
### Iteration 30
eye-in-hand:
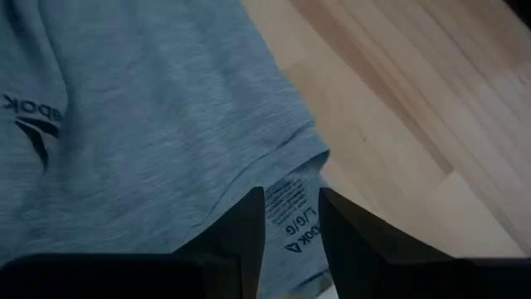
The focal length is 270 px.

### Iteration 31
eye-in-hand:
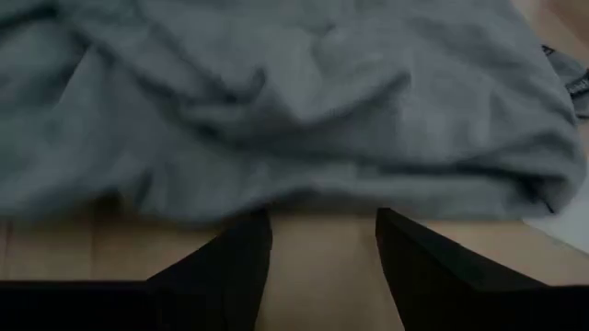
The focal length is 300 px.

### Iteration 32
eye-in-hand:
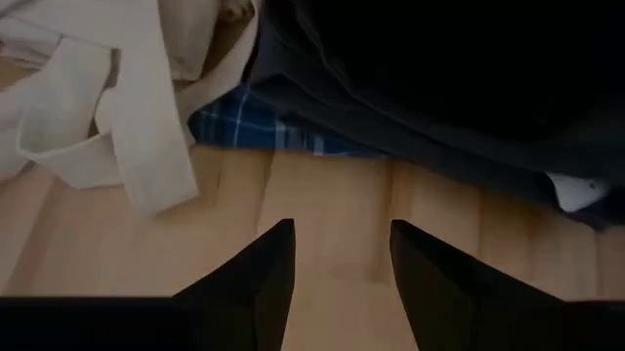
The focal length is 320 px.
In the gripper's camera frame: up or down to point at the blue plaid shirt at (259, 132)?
up

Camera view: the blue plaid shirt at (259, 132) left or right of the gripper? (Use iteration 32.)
left

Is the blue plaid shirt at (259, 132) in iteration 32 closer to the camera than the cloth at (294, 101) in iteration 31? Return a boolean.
false

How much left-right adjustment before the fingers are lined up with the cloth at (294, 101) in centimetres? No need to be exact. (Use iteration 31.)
left: 1 centimetre

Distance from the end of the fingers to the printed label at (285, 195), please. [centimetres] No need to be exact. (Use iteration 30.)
approx. 7 centimetres

